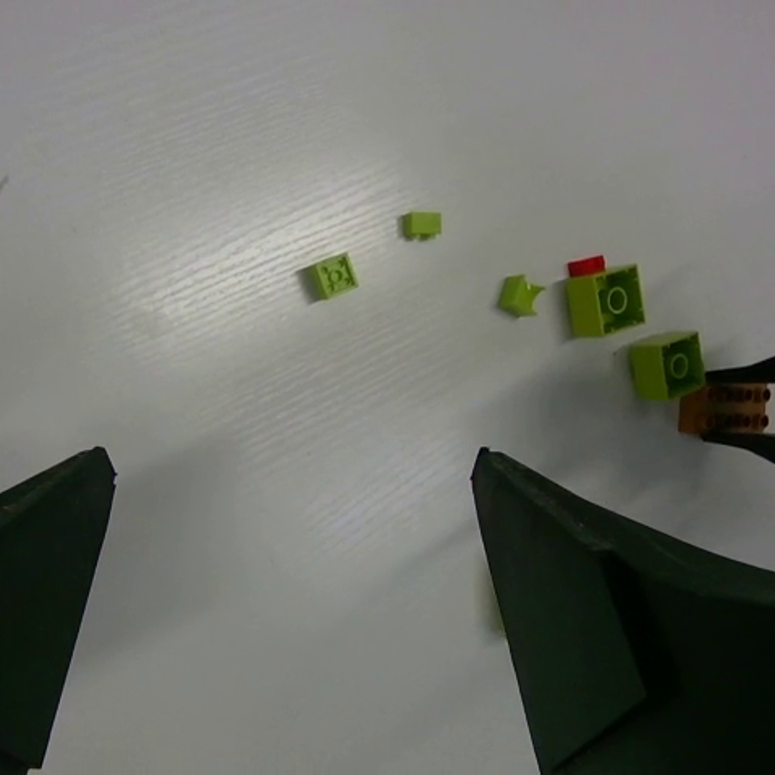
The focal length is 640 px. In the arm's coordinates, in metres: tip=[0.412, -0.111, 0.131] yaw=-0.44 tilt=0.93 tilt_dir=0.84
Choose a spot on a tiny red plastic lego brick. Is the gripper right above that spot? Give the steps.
Tiny red plastic lego brick: pixel (588, 266)
Where the gripper would land: (194, 432)
Gap right in the picture ~ 0.205 m
Gap up in the picture ~ 0.082 m
Picture right, in the arm's axes = (cos(yaw), sin(yaw)) = (cos(-0.44), sin(-0.44)) = (0.905, -0.426)
Picture up, in the arm's axes = (-sin(yaw), cos(yaw)) = (0.426, 0.905)
Move = gap right * picture right + gap up * picture up = 0.205 * (0.905, -0.426) + 0.082 * (0.426, 0.905) = (0.220, -0.013) m
New position = tip + move = (0.412, -0.111) + (0.220, -0.013) = (0.632, -0.124) m
Distance to move = sqrt(0.220**2 + (-0.013)**2) = 0.220 m
Lined up (within 0.02 m)? 0.220 >= 0.02, so no
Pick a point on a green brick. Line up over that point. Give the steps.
Green brick: pixel (665, 361)
Where the gripper would land: (194, 432)
Gap right in the picture ~ 0.254 m
Gap up in the picture ~ 0.032 m
Picture right, in the arm's axes = (cos(yaw), sin(yaw)) = (cos(-0.44), sin(-0.44)) = (0.905, -0.426)
Picture up, in the arm's axes = (-sin(yaw), cos(yaw)) = (0.426, 0.905)
Move = gap right * picture right + gap up * picture up = 0.254 * (0.905, -0.426) + 0.032 * (0.426, 0.905) = (0.244, -0.079) m
New position = tip + move = (0.412, -0.111) + (0.244, -0.079) = (0.656, -0.190) m
Distance to move = sqrt(0.244**2 + (-0.079)**2) = 0.256 m
Lined up before the move (within 0.02 m)? 0.256 >= 0.02, so no
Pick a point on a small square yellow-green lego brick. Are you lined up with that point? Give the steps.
Small square yellow-green lego brick: pixel (332, 274)
Where the gripper would land: (194, 432)
Gap right in the picture ~ 0.057 m
Gap up in the picture ~ 0.068 m
Picture right, in the arm's axes = (cos(yaw), sin(yaw)) = (cos(-0.44), sin(-0.44)) = (0.905, -0.426)
Picture up, in the arm's axes = (-sin(yaw), cos(yaw)) = (0.426, 0.905)
Move = gap right * picture right + gap up * picture up = 0.057 * (0.905, -0.426) + 0.068 * (0.426, 0.905) = (0.081, 0.037) m
New position = tip + move = (0.412, -0.111) + (0.081, 0.037) = (0.493, -0.074) m
Distance to move = sqrt(0.081**2 + 0.037**2) = 0.089 m
Lined up (within 0.02 m)? 0.089 >= 0.02, so no
